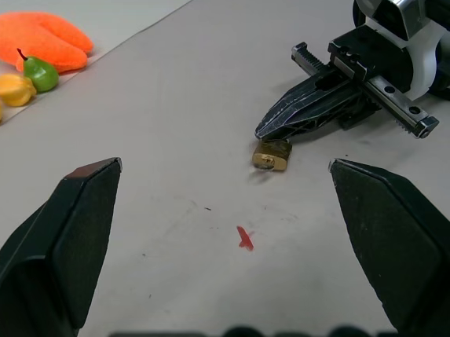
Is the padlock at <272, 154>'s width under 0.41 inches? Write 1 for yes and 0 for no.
0
